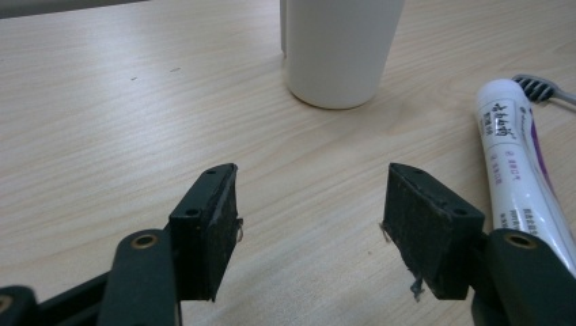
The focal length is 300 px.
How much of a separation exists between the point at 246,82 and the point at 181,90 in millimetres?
49

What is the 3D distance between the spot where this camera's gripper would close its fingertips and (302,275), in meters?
0.038

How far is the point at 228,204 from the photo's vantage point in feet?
0.287

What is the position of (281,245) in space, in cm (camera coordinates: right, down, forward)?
(-0.2, 3.5, 12.5)

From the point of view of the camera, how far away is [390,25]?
171 millimetres

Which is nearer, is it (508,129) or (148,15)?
(508,129)

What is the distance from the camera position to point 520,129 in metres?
0.152

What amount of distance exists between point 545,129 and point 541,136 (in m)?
0.012

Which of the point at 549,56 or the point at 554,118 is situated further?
the point at 549,56

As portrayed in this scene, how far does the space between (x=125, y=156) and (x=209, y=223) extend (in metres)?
0.113

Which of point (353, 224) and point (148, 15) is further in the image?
point (148, 15)

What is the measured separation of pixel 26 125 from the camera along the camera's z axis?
0.175m

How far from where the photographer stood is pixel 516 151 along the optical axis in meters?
0.136

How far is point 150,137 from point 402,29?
30.3 centimetres

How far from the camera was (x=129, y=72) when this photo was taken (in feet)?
0.754

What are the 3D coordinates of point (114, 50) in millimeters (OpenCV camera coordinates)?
(-152, -99, 258)

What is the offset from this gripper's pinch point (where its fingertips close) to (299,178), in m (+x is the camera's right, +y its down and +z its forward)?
(-0.004, 0.002, 0.042)

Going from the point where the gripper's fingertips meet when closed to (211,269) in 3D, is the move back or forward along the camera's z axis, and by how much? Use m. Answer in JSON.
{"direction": "back", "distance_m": 0.042}

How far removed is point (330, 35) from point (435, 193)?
4.84 inches

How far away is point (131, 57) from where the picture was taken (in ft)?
0.817

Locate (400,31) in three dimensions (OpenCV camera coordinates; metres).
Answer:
(0.128, -0.147, 0.329)

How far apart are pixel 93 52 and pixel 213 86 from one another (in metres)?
0.125

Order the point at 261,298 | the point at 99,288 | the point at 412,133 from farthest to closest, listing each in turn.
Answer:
the point at 412,133
the point at 261,298
the point at 99,288

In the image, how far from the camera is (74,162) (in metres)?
0.154

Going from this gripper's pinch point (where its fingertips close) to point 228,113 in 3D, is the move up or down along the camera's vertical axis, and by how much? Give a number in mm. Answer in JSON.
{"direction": "up", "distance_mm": 39}

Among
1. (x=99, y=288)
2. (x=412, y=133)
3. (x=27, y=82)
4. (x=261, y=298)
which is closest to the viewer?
(x=99, y=288)

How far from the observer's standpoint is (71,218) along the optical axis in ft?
0.423
